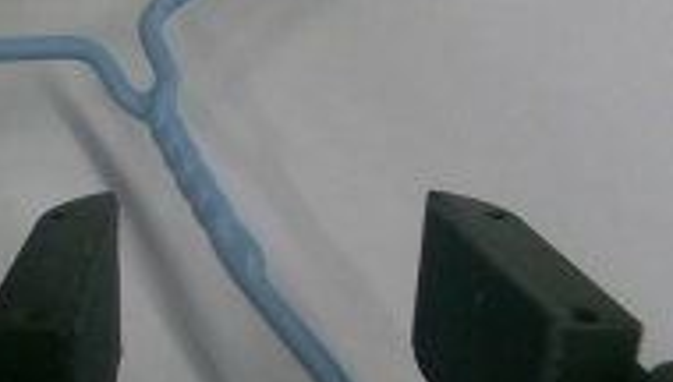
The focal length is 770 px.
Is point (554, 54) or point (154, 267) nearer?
point (154, 267)

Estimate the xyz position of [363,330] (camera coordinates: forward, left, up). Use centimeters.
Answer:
(14.3, -0.4, -2.6)

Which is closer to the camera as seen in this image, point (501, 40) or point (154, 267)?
point (154, 267)

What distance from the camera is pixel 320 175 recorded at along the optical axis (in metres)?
0.152

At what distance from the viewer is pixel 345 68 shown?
162mm

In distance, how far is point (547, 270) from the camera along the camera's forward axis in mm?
85

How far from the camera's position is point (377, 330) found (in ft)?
0.470

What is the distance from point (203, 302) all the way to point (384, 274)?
3.4 centimetres

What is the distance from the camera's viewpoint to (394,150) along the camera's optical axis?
0.157 metres

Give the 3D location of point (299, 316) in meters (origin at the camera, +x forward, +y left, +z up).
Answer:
(0.141, 0.007, -0.023)

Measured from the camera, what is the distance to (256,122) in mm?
154

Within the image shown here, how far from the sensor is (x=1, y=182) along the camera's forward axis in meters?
0.139

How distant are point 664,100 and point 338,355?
88 mm

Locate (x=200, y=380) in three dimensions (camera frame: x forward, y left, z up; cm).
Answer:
(13.4, 2.4, -3.4)

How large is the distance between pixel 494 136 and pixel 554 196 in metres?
0.016

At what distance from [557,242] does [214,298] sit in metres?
0.067

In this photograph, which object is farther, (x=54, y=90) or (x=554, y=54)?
(x=554, y=54)

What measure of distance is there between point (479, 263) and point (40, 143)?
0.093 m

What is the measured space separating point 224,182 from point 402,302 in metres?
0.040

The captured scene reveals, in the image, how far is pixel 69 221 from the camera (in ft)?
0.302

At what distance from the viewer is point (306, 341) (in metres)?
0.139
